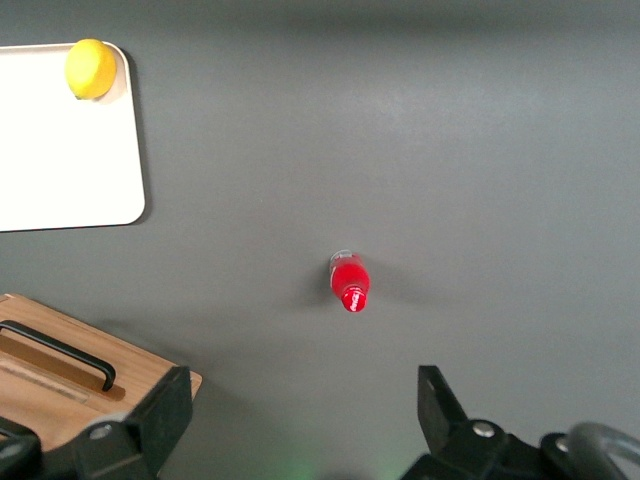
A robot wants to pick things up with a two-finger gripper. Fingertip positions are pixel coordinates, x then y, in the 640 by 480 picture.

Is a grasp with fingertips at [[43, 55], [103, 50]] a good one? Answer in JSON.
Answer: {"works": false, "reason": "finger_hits_object"}

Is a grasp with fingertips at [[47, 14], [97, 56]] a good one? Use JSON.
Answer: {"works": false, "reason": "finger_hits_object"}

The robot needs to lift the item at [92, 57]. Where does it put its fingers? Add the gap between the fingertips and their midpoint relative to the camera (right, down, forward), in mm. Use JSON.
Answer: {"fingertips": [[63, 61], [123, 57]], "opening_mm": 81, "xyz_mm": [-317, -248, 524]}

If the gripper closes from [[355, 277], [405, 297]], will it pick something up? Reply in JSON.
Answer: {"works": false, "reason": "finger_hits_object"}

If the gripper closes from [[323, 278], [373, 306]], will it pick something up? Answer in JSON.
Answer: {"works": true}

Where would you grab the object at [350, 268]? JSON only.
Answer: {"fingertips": [[326, 273], [374, 305]]}

